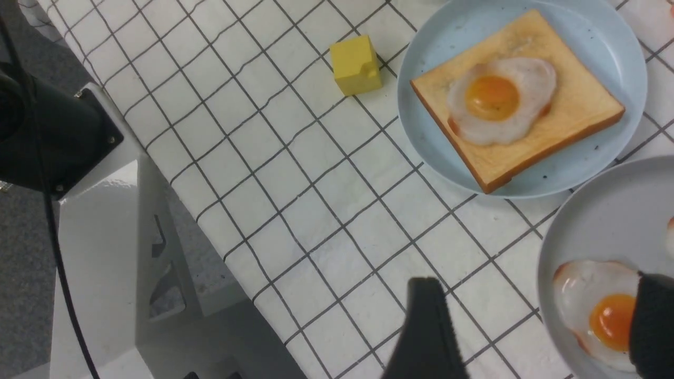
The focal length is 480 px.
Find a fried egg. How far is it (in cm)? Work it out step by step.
Pixel: (499, 96)
Edge pixels: (447, 103), (550, 98)
Apparent size = sqrt((550 - 447)**2 + (103 - 98)**2) = 103 px
Physical size ~ 7.6 cm
Distance from the camera = focal length * physical size / apparent size = 480 * 7.6 / 103 = 35.4 cm
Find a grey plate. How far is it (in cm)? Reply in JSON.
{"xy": [609, 224], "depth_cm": 35.8}
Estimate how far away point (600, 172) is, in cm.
35.1
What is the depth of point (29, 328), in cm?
129.3
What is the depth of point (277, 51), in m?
0.473
